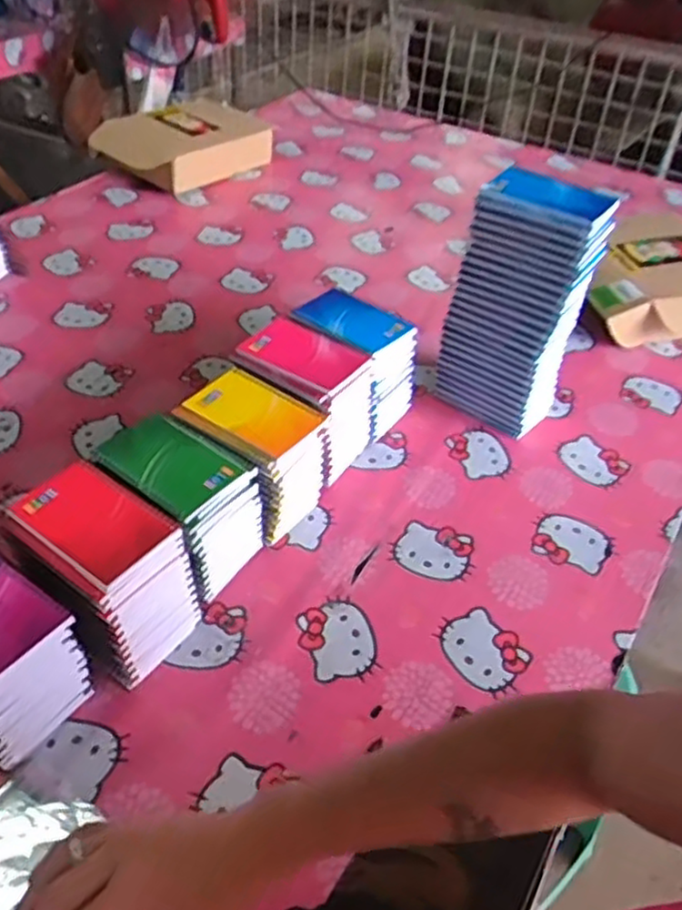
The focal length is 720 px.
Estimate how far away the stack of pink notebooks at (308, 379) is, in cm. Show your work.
Endpoints: (272, 320), (365, 447)
Actual size ≈ 18.7 cm
Apparent size = √((365 − 272)² + (447 − 320)²) = 157 px
Depth = focal length × actual size / apparent size = 720 × 18.7 / 157 = 85.8 cm
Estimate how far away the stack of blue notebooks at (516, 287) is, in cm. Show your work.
Endpoints: (553, 177), (474, 418)
Actual size ≈ 31.9 cm
Apparent size = √((553 − 474)² + (418 − 177)²) = 254 px
Depth = focal length × actual size / apparent size = 720 × 31.9 / 254 = 90.4 cm
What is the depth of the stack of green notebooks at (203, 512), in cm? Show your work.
Endpoints: (123, 429), (236, 575)
Actual size ≈ 18.7 cm
Apparent size = √((236 − 123)² + (575 − 429)²) = 185 px
Depth = focal length × actual size / apparent size = 720 × 18.7 / 185 = 72.8 cm
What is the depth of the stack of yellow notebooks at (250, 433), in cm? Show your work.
Endpoints: (218, 376), (313, 508)
Actual size ≈ 18.0 cm
Apparent size = √((313 − 218)² + (508 − 376)²) = 163 px
Depth = focal length × actual size / apparent size = 720 × 18.0 / 163 = 79.5 cm
